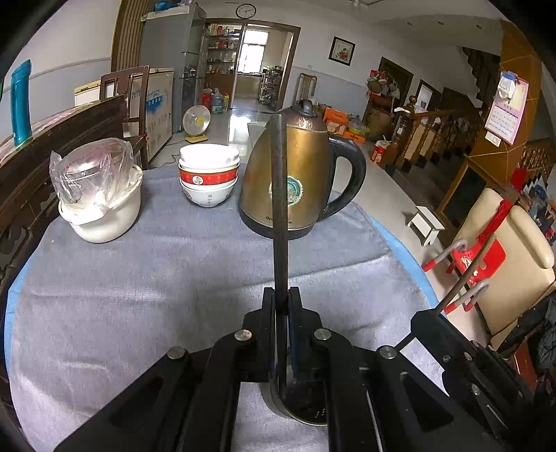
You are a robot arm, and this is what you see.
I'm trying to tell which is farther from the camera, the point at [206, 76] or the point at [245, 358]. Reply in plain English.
Farther: the point at [206, 76]
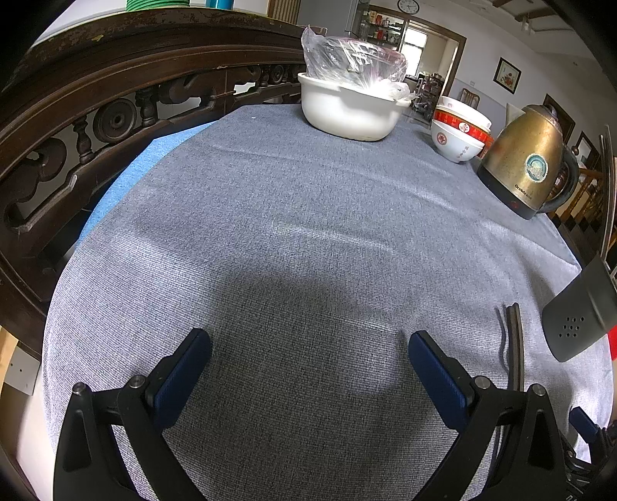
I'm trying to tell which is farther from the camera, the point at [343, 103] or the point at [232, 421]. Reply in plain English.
Farther: the point at [343, 103]
